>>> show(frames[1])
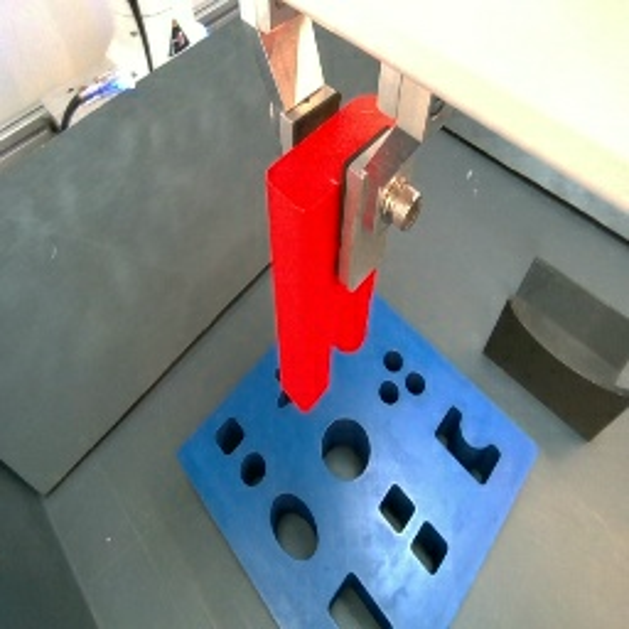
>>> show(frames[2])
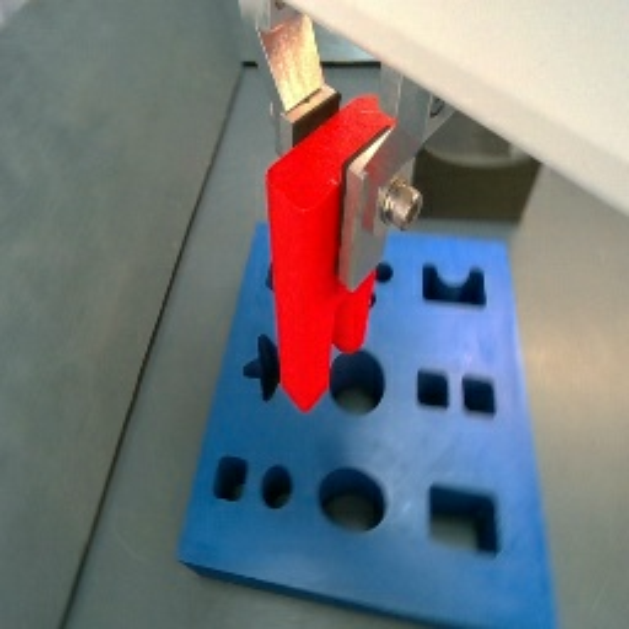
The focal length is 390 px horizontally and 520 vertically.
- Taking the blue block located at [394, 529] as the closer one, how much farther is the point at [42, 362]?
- 58 mm
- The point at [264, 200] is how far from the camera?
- 459 mm
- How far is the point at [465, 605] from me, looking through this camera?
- 223 mm
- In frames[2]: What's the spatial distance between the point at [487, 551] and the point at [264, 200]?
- 347 mm
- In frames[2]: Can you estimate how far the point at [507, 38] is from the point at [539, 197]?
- 430 mm
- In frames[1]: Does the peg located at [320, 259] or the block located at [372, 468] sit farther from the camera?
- the block
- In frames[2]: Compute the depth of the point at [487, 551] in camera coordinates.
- 255 mm
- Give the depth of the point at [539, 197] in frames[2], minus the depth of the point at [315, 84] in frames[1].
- 287 mm
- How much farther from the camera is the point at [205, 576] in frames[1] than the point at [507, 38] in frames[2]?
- 281 mm
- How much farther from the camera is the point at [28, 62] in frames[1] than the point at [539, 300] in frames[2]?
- 264 mm
